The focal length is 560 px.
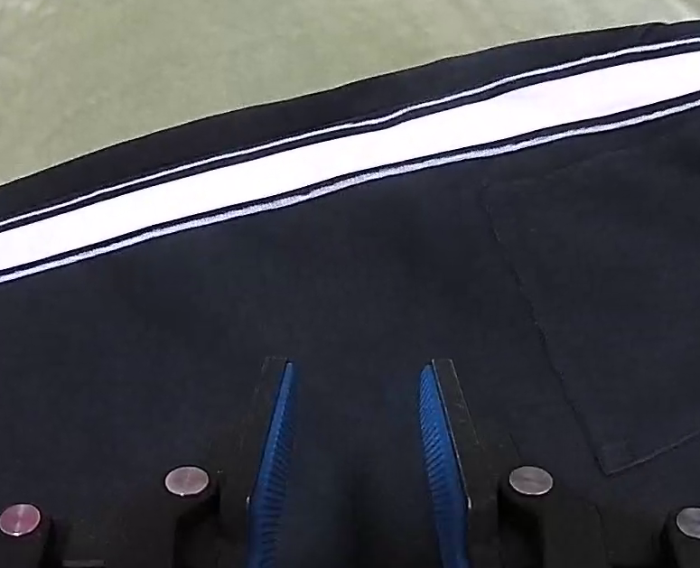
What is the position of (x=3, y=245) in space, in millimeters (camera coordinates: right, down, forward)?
(-216, -20, 298)

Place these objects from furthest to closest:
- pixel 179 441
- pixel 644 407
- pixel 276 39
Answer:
pixel 276 39
pixel 179 441
pixel 644 407

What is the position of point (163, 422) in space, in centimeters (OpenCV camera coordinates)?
(-8.2, 6.3, 23.4)

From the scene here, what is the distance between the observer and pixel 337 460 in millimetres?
220

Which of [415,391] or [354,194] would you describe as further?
[354,194]

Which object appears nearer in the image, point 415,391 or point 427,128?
point 415,391

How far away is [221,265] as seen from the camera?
267 millimetres

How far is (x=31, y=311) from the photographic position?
0.866 ft

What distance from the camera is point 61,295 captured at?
0.266 m

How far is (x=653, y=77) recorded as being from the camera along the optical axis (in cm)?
26.4

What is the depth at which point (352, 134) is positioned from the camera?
28.6cm

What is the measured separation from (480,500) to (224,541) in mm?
39

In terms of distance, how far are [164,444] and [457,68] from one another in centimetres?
24.2

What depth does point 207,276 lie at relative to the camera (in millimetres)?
265

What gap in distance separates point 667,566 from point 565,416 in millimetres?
156

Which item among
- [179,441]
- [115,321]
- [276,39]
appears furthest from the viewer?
[276,39]

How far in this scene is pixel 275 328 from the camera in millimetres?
248

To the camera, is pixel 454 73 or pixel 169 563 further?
pixel 454 73

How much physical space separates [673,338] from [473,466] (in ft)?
0.576

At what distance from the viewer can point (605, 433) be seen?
207 millimetres

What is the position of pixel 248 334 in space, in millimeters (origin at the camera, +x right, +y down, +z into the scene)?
(-45, 23, 248)

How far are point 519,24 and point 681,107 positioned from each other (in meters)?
0.134

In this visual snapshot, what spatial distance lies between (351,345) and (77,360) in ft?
0.446
